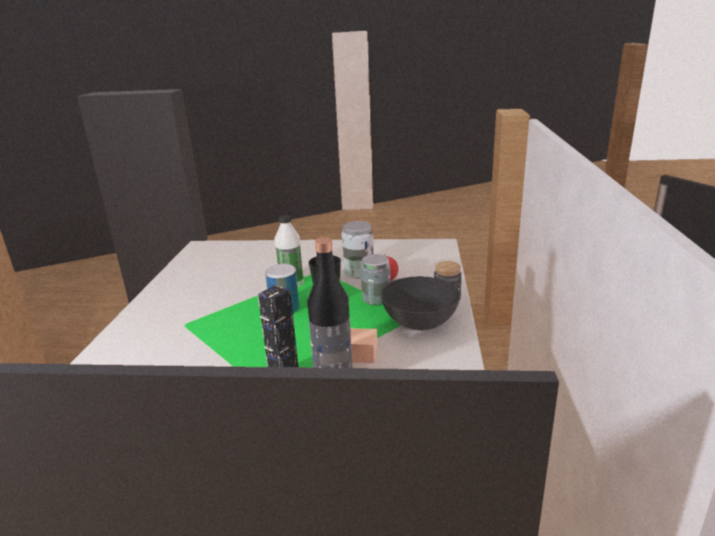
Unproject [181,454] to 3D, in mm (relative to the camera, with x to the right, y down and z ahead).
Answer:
(-217, 230, 664)

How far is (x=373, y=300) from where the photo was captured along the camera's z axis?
4.339 feet

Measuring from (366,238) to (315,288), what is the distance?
505 millimetres

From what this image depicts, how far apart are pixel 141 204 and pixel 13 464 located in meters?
1.744

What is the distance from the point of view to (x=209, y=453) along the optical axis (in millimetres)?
659

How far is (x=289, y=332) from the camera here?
1.030 metres

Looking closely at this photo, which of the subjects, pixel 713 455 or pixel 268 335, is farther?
pixel 268 335

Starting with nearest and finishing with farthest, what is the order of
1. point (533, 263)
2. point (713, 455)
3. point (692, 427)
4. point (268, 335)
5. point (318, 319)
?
point (713, 455), point (692, 427), point (318, 319), point (268, 335), point (533, 263)

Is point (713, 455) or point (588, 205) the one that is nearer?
point (713, 455)

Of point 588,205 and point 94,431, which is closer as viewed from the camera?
point 94,431

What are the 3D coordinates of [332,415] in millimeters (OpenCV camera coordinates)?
(-28, 170, 618)

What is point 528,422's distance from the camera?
23.54 inches

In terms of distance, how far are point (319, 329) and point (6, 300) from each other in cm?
151.4

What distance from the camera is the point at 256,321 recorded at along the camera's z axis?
128.9 cm

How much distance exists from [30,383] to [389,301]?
785mm

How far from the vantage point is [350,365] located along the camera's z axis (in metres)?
1.021

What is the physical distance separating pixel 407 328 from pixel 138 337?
62.2 cm

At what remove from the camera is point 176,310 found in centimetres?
135.7

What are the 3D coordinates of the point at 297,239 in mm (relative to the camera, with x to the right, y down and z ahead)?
(-157, -73, 1400)

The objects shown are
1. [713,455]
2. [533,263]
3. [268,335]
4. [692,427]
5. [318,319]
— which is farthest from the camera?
[533,263]

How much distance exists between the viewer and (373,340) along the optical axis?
110.4 centimetres

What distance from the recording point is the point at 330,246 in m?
0.924

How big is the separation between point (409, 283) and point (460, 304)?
0.451 ft
